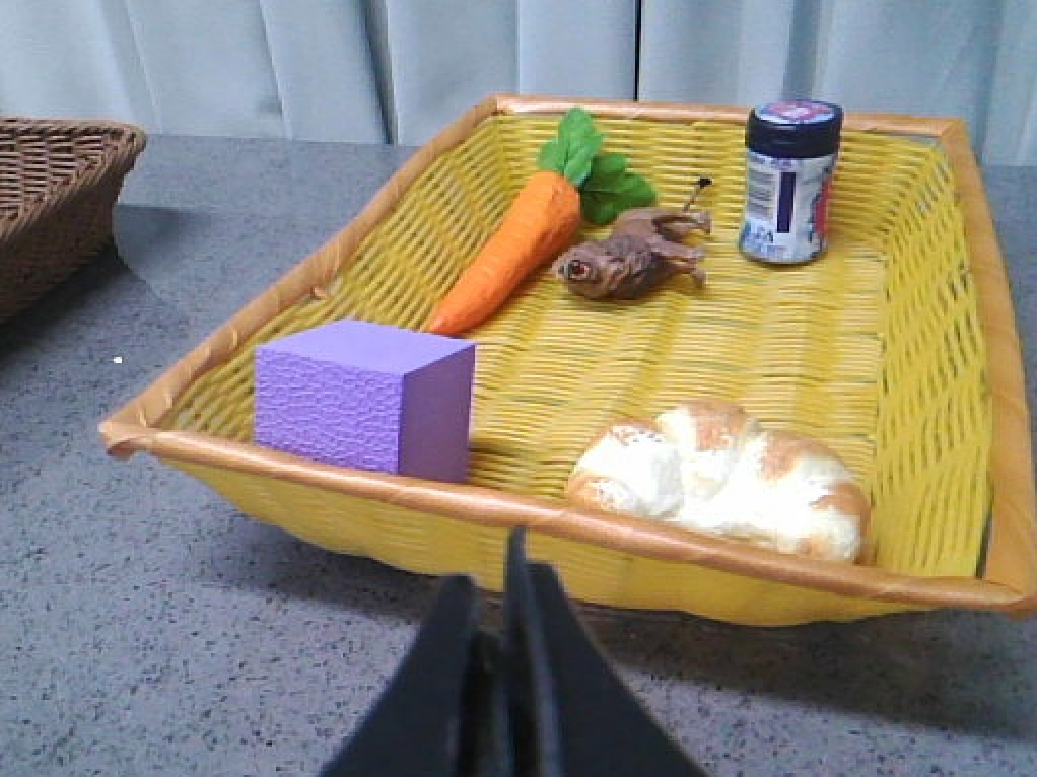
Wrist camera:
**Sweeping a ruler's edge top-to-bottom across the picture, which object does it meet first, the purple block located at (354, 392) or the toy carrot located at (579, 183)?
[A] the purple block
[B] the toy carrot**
B

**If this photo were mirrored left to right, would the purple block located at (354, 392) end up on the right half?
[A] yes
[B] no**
A

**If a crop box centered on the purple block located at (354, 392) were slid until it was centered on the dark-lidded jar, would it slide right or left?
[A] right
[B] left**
A

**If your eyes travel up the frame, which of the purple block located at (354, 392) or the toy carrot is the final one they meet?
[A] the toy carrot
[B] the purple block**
A

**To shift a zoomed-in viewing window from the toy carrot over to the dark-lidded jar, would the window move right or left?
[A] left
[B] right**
B

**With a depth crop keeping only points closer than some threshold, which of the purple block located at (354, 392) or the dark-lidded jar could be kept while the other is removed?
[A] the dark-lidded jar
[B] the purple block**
B

